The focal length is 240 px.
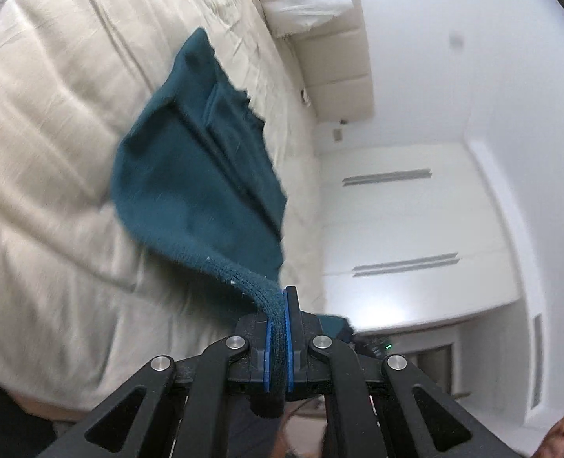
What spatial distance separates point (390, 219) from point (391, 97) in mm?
1256

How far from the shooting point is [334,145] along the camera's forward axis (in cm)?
267.1

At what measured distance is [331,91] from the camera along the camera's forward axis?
1910 millimetres

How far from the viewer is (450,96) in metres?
1.864

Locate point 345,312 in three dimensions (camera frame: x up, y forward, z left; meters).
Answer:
(-0.746, 2.055, -0.577)

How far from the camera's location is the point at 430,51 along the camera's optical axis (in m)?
1.475

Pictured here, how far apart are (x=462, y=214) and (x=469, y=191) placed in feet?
1.097

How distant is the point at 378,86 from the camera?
1.926 metres

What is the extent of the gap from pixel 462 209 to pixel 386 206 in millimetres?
875

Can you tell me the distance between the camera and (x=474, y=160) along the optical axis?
2.227 meters

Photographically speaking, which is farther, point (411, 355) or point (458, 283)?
point (411, 355)

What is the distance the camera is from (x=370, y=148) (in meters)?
2.671

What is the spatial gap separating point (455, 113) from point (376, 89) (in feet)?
3.541

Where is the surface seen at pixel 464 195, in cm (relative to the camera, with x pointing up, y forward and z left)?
(37.3, 209.5, -199.2)

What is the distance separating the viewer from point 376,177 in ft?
8.204

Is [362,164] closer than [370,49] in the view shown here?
No

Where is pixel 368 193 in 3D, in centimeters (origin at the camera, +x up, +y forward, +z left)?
(37.9, 244.2, -91.2)

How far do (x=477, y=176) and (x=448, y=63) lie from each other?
1.338 metres

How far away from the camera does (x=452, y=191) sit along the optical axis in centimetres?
216.7

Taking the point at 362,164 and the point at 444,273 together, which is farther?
the point at 362,164
